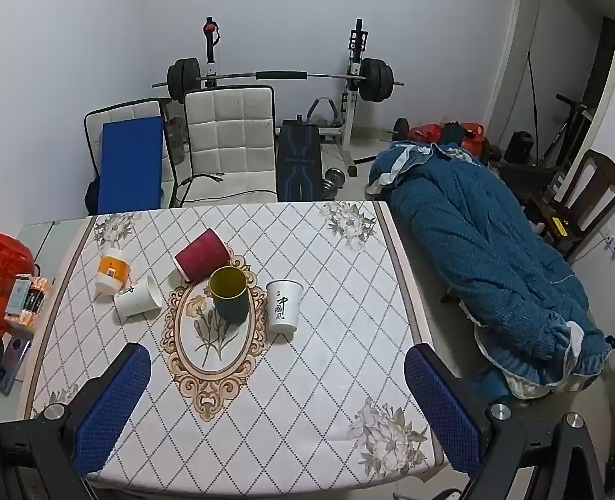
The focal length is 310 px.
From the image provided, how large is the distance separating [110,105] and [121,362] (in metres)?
1.745

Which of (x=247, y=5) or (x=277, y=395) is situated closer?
(x=277, y=395)

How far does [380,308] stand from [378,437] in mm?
273

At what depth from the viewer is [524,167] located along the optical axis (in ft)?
8.797

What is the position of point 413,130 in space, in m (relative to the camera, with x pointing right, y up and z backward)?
(0.884, 0.975, -2.295)

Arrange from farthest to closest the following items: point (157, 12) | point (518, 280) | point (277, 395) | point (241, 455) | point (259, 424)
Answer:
point (157, 12) > point (518, 280) > point (277, 395) > point (259, 424) > point (241, 455)

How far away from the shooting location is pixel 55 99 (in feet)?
2.590

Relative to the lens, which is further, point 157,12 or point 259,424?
point 157,12

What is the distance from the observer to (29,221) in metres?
0.739

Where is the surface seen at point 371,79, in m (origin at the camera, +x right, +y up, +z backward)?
(0.452, 1.129, -1.800)

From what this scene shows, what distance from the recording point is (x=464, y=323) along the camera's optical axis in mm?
1458

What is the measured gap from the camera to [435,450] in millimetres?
442

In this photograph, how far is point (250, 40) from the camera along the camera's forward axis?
1.783 meters

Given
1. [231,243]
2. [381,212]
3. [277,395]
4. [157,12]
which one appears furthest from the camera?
[157,12]

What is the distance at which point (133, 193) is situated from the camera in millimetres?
1121

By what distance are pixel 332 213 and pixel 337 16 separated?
71.15 inches

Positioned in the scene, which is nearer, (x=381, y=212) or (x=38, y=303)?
(x=38, y=303)

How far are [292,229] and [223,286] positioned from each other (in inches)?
10.80

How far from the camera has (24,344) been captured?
45.8 cm

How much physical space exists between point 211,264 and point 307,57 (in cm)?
198.2

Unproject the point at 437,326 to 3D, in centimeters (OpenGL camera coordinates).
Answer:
(68.1, -38.9, -145.5)

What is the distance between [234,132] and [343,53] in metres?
1.313

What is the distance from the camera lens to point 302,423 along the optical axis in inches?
18.55
